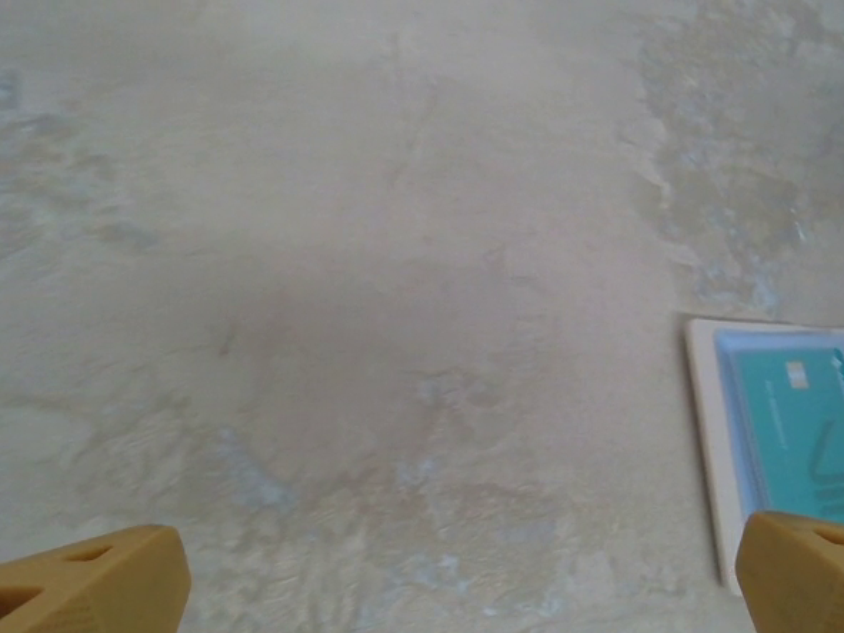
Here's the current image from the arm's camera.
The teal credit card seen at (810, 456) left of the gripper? no
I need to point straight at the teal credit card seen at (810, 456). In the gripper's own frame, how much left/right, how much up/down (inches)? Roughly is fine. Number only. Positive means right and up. [6, -3]
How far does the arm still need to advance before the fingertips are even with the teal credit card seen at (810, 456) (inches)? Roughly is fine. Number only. 4
